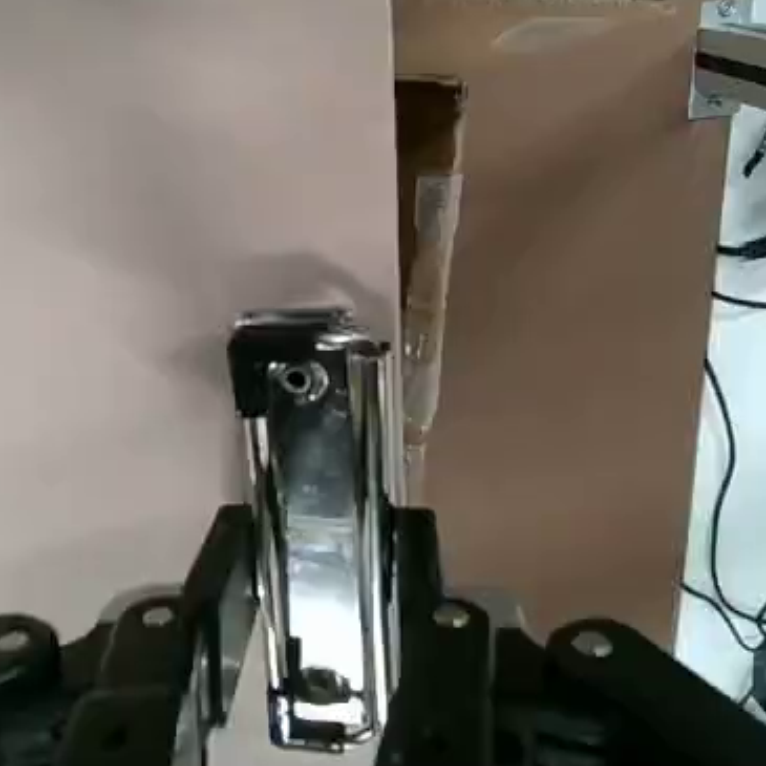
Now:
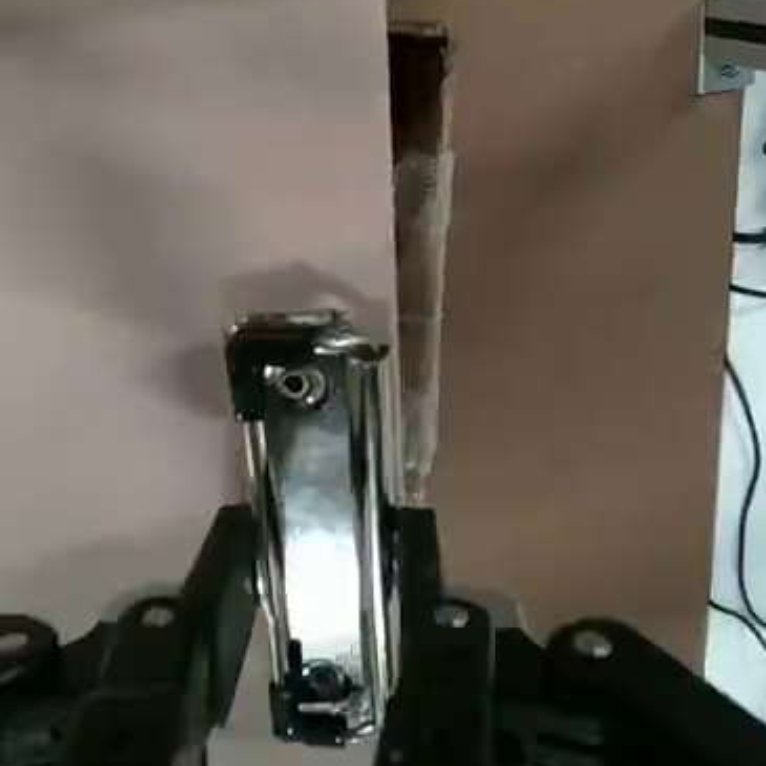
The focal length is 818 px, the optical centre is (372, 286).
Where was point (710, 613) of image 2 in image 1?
[682, 596]
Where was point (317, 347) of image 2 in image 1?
moved
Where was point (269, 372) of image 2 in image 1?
moved
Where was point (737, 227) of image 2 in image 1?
[721, 240]
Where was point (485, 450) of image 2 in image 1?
[481, 427]
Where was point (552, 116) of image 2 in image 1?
[555, 132]
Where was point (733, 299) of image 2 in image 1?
[715, 305]
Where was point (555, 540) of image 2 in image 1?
[540, 515]
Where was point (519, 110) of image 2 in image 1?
[525, 125]
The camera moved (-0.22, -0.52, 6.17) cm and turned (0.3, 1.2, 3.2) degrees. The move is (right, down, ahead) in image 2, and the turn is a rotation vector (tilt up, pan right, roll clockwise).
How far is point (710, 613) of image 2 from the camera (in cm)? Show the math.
Match in image 1: (682, 596)
Lens distortion: small
Corrected for the turn = (682, 596) rotated by (-0.3, -1.2, -3.2) degrees = (680, 581)
Shift in y = 581 - 613 = -32 px
Pixels from centre = 581 - 286 = 295 px
Depth = (focal length × move down - pixels from centre × move ahead) / shift = (818 × (-0.52) - 295 × 6.17) / (-32) = (-425.36 - 1820.15) / (-32) = -2245.51 / (-32) = 70.2 cm
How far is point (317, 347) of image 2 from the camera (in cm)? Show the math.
Match in image 1: it moved, so can't triangulate
Depth ≈ 13.1 cm
